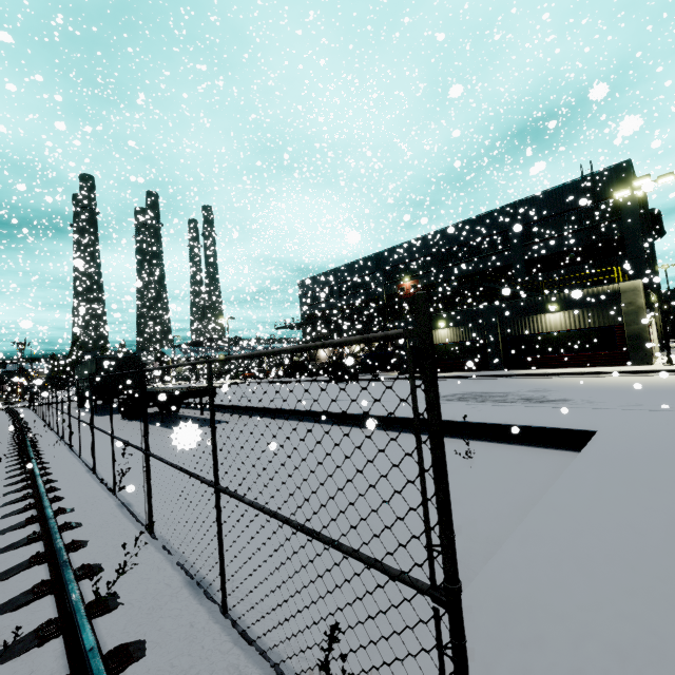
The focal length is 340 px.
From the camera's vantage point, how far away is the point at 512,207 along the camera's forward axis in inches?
1235

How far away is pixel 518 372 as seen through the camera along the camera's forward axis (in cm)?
2158

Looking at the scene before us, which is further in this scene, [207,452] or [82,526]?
[207,452]

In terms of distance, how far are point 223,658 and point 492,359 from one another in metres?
25.9

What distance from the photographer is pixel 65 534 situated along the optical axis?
4262 millimetres

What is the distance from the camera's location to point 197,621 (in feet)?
8.59

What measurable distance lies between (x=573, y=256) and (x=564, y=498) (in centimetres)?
3075

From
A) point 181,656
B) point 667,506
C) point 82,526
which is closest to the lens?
point 181,656

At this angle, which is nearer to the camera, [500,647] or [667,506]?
[500,647]

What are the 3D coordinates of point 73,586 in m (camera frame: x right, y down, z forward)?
(-2.20, 2.07, 2.80)

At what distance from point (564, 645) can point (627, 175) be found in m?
34.3

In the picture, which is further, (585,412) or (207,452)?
(207,452)

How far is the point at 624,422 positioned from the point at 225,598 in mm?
8304

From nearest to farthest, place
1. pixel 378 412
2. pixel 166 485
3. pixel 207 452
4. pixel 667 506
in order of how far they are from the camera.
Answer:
pixel 667 506 → pixel 166 485 → pixel 207 452 → pixel 378 412

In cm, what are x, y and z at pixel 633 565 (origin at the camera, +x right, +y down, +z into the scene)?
(237, 183, 271)

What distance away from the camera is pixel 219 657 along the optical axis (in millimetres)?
2277

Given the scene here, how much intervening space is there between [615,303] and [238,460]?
22.9 meters

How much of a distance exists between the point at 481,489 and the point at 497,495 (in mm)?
291

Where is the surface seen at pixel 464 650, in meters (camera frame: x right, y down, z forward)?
(0.47, 1.15, 1.24)

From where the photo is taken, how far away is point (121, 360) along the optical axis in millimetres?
23391

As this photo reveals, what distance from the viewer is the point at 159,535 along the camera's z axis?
4184 millimetres

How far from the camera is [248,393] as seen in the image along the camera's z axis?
27578mm

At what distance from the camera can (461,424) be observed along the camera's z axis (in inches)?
345
